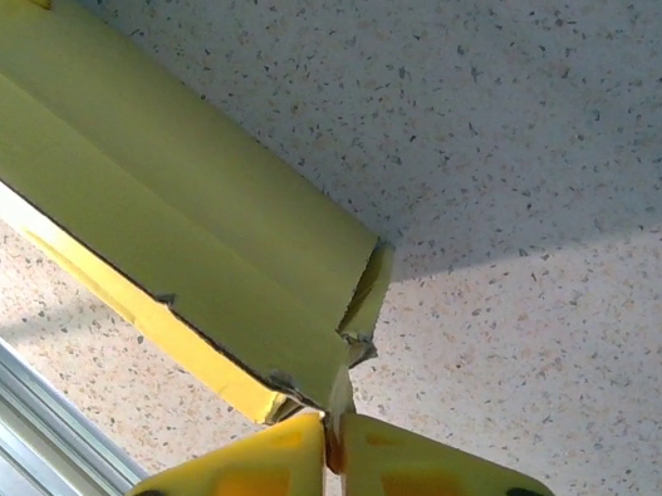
(1) Need depth of the spot at pixel x=54, y=136 from the camera. Report lengths in mm.
Solution: Approx. 100 mm.
(2) Does the gap between the lens and the spot at pixel x=93, y=461 exceed 540 mm? (yes/no)
Solution: No.
(3) Find which of the spot at pixel x=270, y=387 and the spot at pixel x=460, y=329 lies farther from the camera.
Solution: The spot at pixel x=460, y=329.
(4) Which sits further from the lens, the spot at pixel x=102, y=487 or the spot at pixel x=539, y=474?
Solution: The spot at pixel x=102, y=487.
(5) What's the distance from my viewpoint to the spot at pixel x=570, y=363 (mm)?
Solution: Approx. 225 mm.
(6) how far is it the spot at pixel x=570, y=363 to the spot at pixel x=54, y=136
Report lengths in mm.
Solution: Approx. 222 mm.
